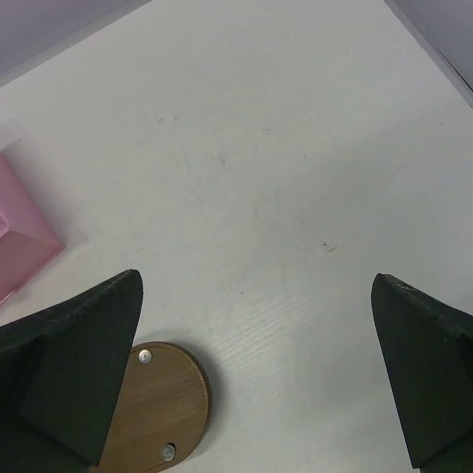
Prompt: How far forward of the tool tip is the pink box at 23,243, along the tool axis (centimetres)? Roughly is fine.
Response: 14 centimetres

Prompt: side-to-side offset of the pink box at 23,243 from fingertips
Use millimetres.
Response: left by 220 millimetres

